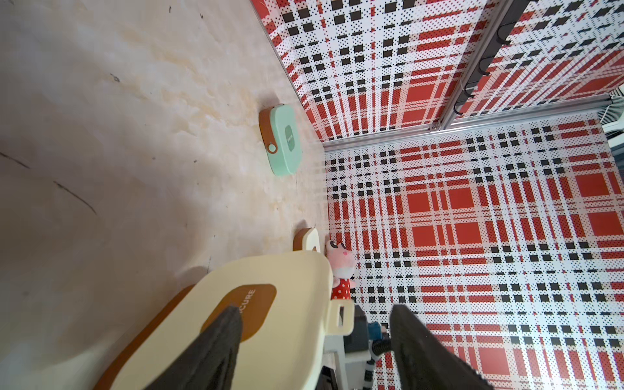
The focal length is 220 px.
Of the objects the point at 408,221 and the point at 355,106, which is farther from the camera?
the point at 408,221

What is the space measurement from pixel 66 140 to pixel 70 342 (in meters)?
0.10

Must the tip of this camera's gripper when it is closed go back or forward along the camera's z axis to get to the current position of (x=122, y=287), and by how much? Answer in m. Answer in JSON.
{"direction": "forward", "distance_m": 0.039}

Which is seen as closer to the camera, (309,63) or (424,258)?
(309,63)

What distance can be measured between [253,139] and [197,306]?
0.725 feet

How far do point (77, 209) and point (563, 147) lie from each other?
1138mm

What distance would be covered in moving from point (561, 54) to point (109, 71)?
2.821 feet

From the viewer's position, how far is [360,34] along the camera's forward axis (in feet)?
1.58

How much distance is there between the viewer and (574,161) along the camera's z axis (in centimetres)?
71.0

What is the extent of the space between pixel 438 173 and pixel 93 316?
90.8 centimetres

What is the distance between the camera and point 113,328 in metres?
0.13

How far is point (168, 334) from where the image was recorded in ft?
0.43

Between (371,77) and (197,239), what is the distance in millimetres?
585

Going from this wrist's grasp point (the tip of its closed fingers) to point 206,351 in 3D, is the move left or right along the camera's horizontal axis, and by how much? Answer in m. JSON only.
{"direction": "left", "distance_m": 0.034}

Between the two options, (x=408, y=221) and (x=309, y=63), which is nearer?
(x=309, y=63)

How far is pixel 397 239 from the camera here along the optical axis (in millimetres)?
798

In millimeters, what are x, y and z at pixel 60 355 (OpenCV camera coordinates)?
(-123, 74, 106)

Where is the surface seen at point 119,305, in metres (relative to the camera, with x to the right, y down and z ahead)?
(-0.118, 0.064, 0.131)

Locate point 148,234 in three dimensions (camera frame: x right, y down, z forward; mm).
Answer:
(-117, 27, 154)

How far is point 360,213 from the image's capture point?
2.787ft

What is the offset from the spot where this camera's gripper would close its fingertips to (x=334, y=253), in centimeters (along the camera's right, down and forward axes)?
(6.1, 12.4, 57.5)

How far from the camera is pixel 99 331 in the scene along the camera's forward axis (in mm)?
121

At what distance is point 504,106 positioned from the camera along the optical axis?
0.73m

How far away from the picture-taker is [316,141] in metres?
0.74

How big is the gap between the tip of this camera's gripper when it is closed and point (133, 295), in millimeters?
125

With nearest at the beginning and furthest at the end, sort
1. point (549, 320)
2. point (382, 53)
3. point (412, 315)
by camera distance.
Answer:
point (412, 315) → point (382, 53) → point (549, 320)

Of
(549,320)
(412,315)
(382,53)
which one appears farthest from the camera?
(549,320)
